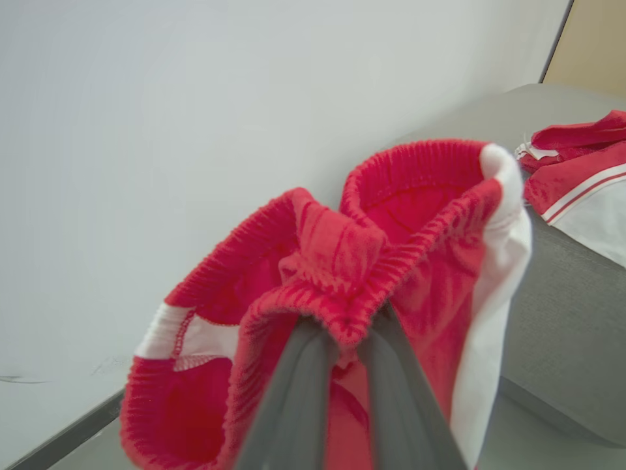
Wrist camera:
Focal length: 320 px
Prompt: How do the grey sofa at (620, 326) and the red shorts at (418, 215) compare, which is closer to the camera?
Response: The red shorts, by the look of it.

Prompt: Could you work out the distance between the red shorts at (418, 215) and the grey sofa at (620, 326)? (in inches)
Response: It comes to 13.9 in.

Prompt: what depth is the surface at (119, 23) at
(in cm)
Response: 28.1 cm from the camera.

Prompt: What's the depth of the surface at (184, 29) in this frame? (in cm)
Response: Roughly 31.7 cm.

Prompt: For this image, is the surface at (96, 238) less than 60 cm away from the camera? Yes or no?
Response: Yes.

